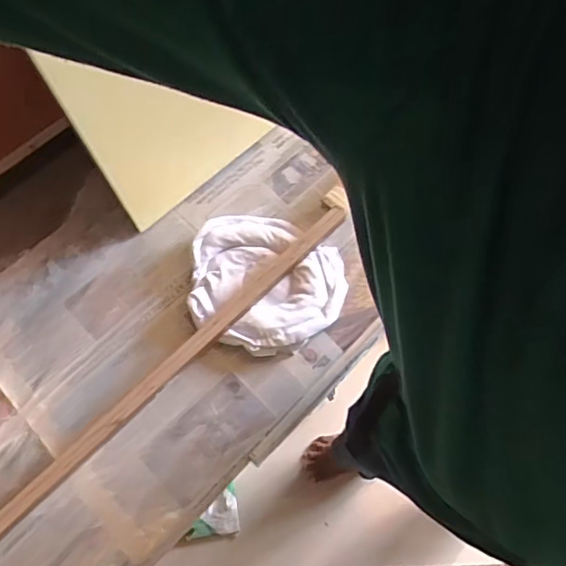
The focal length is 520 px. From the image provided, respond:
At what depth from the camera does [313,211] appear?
0.74 meters

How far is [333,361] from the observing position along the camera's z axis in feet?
2.21

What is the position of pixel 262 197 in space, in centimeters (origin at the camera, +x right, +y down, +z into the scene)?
(-2.9, -12.2, 74.8)

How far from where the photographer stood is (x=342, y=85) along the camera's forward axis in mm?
219

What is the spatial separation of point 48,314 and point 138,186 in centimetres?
20.5

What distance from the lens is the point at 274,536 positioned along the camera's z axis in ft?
4.23

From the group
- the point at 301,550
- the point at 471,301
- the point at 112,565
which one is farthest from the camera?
the point at 301,550

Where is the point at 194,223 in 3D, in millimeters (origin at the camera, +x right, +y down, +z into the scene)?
(-125, -84, 735)

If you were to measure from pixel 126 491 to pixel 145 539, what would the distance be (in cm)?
5.7

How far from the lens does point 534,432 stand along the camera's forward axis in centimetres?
28.4

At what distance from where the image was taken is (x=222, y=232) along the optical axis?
27.67 inches

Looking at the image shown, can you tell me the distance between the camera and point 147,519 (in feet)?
1.97

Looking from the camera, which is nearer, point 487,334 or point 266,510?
point 487,334

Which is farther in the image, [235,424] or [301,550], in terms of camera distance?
[301,550]

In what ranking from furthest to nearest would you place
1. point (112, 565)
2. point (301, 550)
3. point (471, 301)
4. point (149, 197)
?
point (301, 550) → point (149, 197) → point (112, 565) → point (471, 301)

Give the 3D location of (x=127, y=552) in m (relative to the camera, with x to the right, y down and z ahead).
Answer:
(-0.174, 0.302, 0.586)

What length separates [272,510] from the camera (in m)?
1.31

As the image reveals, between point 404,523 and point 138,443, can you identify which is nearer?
point 138,443

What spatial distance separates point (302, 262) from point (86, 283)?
11.42 inches

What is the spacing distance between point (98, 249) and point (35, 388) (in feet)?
0.64

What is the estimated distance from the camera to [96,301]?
0.69 metres

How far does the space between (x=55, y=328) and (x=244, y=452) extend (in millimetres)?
290

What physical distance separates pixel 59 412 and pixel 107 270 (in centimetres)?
19.0
